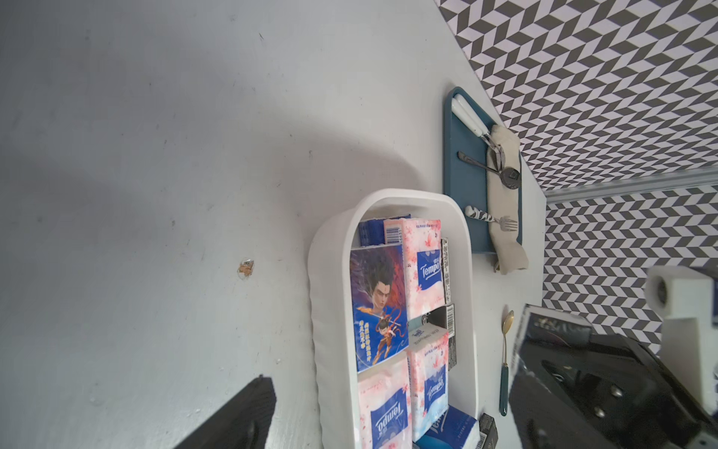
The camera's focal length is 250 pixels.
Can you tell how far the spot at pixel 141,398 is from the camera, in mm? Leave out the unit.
128
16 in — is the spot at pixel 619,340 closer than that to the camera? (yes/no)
Yes
